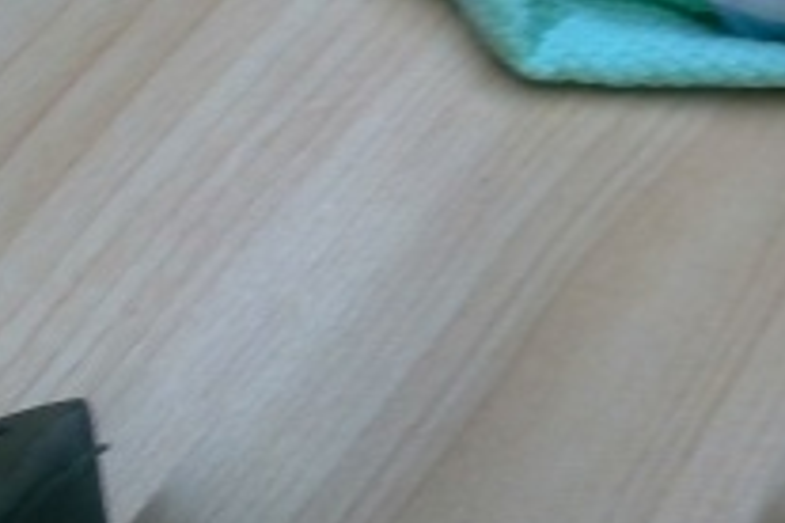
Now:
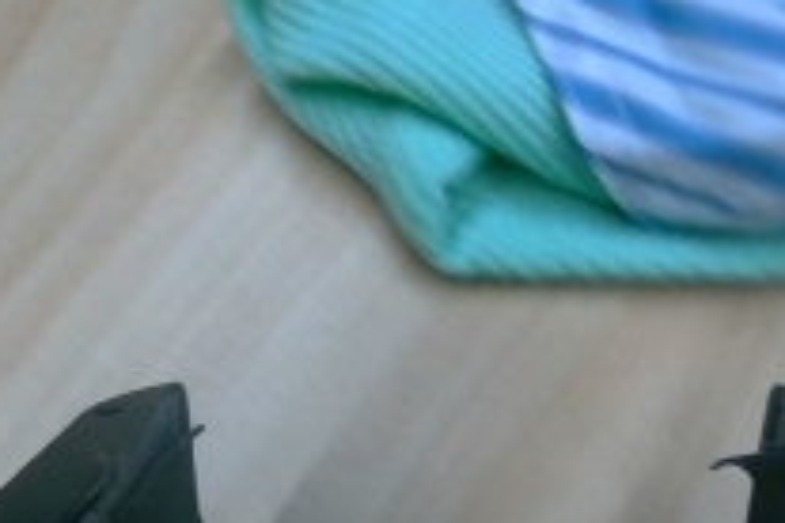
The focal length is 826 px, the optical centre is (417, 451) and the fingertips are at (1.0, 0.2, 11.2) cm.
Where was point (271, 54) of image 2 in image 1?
out of view
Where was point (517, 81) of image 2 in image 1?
out of view
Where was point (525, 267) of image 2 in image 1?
[612, 72]
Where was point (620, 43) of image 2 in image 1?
out of view
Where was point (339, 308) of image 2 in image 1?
[413, 112]
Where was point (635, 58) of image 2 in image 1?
out of view
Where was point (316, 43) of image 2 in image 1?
out of view
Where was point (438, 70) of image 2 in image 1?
out of view
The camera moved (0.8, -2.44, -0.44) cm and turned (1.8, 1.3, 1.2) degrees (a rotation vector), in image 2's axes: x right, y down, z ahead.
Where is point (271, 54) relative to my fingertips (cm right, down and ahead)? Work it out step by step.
Match in image 1: out of view, so can't triangulate
Depth ≈ 13.8 cm
Right of the camera = (x − centre x) × depth / focal length = (271 − 417) × 13.8 / 826 = -2.4 cm
Down from the camera = (y − centre y) × depth / focal length = (54 − 451) × 13.8 / 826 = -6.6 cm
From the fingertips = (right, down, depth) − fingertips = (-2.4, -6.6, 13.8) − (1.0, 0.2, 11.2) = (-3.4, -6.8, 2.6) cm
Would the fingertips close on that exact spot? no
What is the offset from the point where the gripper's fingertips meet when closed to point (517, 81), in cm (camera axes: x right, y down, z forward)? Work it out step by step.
Match in image 1: out of view, so can't triangulate
Depth ≈ 12.5 cm
Right of the camera = (x − centre x) × depth / focal length = (517 − 417) × 12.5 / 826 = 1.5 cm
Down from the camera = (y − centre y) × depth / focal length = (81 − 451) × 12.5 / 826 = -5.6 cm
From the fingertips = (right, down, depth) − fingertips = (1.5, -5.6, 12.5) − (1.0, 0.2, 11.2) = (0.5, -5.8, 1.3) cm
Would the fingertips close on that exact spot? no
